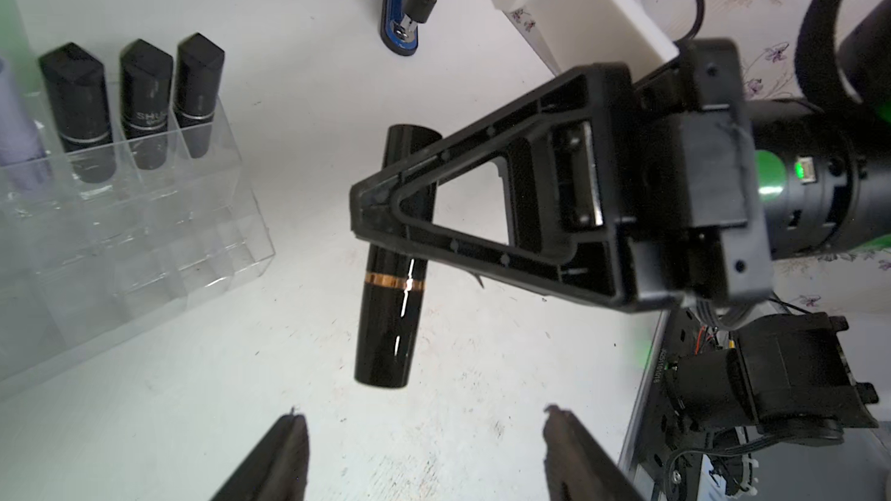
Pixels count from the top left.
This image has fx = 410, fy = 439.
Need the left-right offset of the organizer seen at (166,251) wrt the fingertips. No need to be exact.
Around 15 cm left.
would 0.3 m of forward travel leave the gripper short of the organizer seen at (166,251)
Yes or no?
no
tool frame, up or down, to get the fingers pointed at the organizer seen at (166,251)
You'd move down.
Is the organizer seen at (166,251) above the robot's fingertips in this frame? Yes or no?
Yes.
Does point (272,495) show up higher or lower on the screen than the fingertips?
Point (272,495) is lower in the frame.
